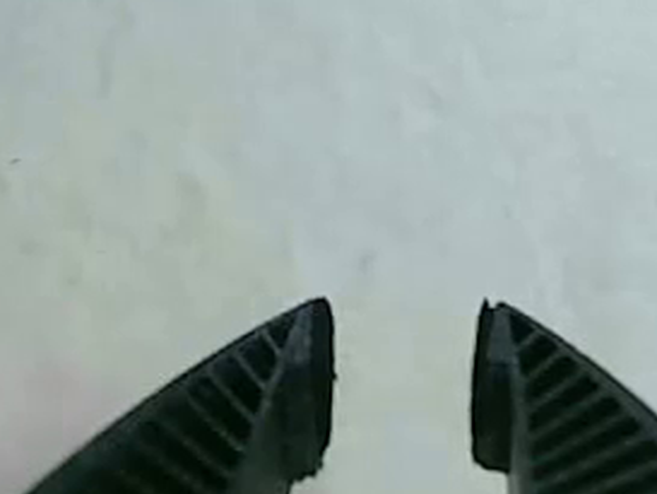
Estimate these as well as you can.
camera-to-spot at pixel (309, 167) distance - 23.3 cm
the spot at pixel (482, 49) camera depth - 24.5 cm
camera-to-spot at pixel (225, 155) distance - 23.6 cm
